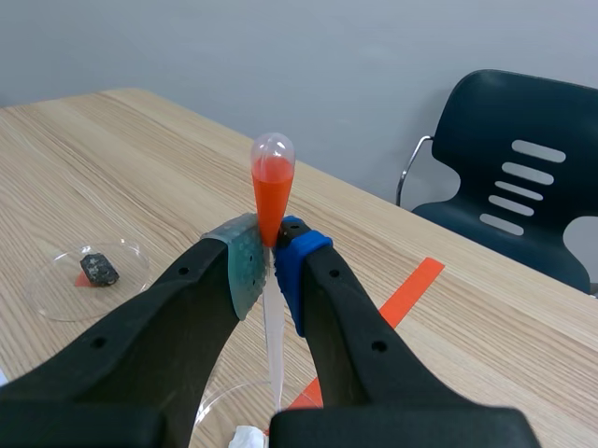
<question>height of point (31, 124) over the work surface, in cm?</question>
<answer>0 centimetres</answer>
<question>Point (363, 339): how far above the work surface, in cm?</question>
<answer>18 centimetres</answer>
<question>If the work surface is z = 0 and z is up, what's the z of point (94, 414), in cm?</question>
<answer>19 centimetres</answer>
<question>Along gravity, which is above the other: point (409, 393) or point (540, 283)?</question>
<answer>point (409, 393)</answer>
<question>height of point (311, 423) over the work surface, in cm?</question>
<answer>19 centimetres</answer>
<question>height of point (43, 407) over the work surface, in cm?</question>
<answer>19 centimetres</answer>
